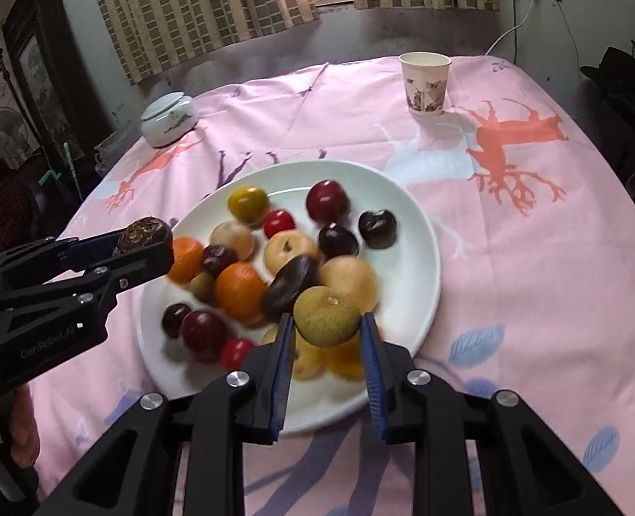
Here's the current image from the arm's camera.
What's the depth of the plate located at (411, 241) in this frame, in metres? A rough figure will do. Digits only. 0.22
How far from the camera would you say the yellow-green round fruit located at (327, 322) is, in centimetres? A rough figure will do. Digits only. 11
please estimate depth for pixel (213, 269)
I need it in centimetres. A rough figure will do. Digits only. 22
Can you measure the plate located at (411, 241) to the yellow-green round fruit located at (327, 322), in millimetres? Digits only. 133
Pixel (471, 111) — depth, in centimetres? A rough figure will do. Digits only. 34
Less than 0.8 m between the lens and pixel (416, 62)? yes
